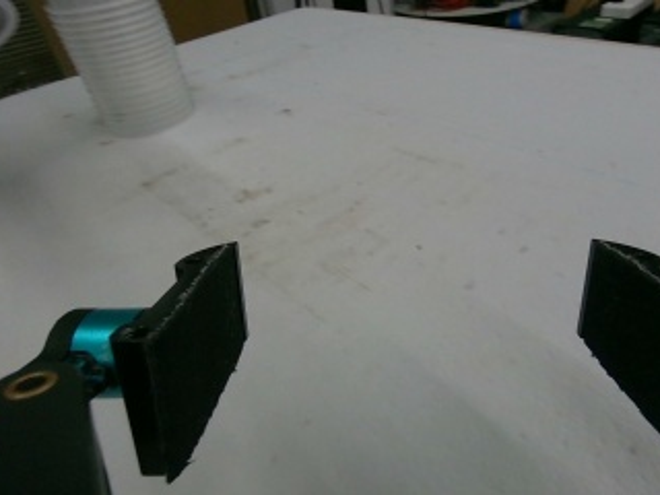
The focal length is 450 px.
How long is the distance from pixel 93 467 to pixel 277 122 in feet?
0.994

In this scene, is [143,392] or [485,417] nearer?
[143,392]

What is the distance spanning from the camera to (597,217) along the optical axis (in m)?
0.193

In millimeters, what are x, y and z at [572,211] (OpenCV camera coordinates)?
(112, -17, 199)

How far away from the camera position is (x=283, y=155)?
287 mm

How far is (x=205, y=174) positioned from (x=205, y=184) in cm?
1.4

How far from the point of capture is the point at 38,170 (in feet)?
1.071

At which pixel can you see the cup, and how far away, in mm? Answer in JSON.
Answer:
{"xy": [135, 62], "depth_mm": 322}

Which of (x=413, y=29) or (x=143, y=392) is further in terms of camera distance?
(x=413, y=29)

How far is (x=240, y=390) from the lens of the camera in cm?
15.7

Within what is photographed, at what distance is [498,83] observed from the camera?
0.326 m

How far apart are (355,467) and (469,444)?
3.4cm

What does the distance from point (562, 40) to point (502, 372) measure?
35.9cm

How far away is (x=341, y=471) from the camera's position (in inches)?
5.08

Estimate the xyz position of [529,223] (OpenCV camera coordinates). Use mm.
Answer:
(91, -11, 197)

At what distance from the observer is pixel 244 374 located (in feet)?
0.529

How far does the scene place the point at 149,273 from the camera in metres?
0.215

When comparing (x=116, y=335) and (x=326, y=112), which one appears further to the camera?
(x=326, y=112)
